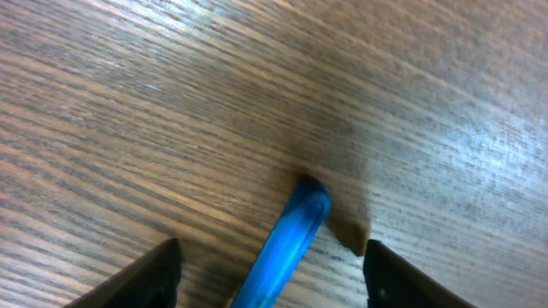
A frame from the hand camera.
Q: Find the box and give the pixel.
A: not visible
Q: Point to a slim blue handle, then give the depth in cm.
A: (294,223), 8.4 cm
